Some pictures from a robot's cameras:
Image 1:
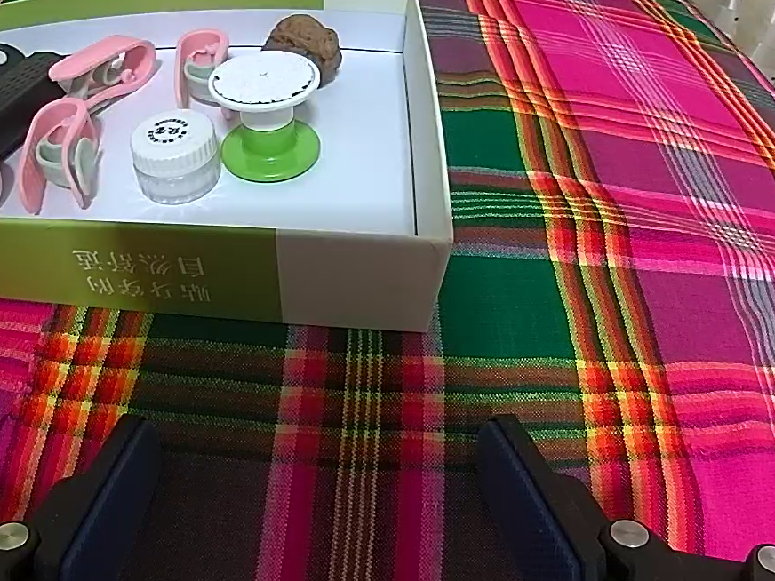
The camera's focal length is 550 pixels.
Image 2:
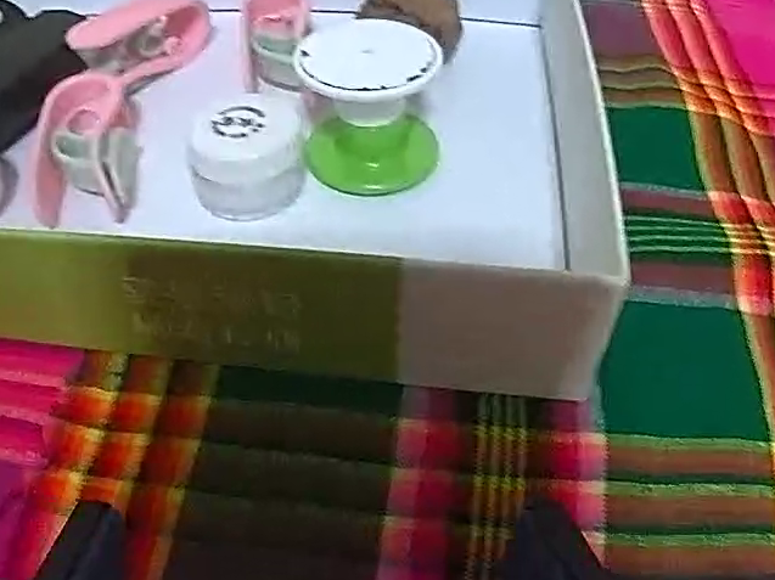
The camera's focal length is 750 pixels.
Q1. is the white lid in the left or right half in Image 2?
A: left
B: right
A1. A

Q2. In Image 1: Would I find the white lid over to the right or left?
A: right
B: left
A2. B

